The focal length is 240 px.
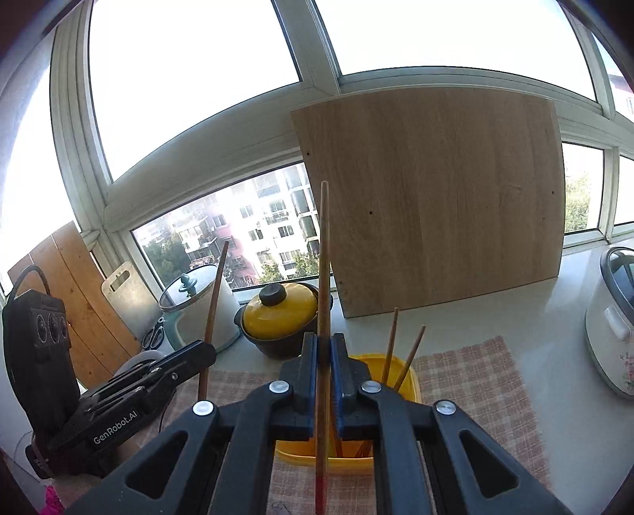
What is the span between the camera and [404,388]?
21.0 centimetres

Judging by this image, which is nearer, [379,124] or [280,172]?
[379,124]

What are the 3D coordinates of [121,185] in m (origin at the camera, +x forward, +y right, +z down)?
(0.456, -0.528, -0.240)

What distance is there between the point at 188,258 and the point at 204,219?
146mm

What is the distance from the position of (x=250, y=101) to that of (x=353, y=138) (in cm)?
20.8

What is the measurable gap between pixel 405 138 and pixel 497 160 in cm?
17.9

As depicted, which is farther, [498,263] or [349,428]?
[498,263]

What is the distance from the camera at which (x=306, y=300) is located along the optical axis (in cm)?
44.0

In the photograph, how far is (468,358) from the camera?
0.326 m

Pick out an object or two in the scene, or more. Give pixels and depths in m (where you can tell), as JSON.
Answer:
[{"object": "pale cutting board", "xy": [126, 294], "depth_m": 0.570}, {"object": "large wooden board", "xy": [435, 205], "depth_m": 0.372}, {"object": "pale desk", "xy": [534, 304]}, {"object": "white rice cooker", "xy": [610, 321]}, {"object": "yellow holder", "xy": [412, 385], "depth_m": 0.193}, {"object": "checked cloth", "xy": [475, 376], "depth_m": 0.297}]

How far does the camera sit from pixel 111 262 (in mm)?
550

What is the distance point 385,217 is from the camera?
0.396 metres

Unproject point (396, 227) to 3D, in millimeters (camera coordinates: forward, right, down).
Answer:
(401, 133, -82)

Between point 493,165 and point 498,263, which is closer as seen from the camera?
point 493,165

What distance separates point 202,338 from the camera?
17.98 inches

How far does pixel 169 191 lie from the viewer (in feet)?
1.493

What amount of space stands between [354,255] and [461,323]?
0.795ft

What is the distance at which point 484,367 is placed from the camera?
301 mm
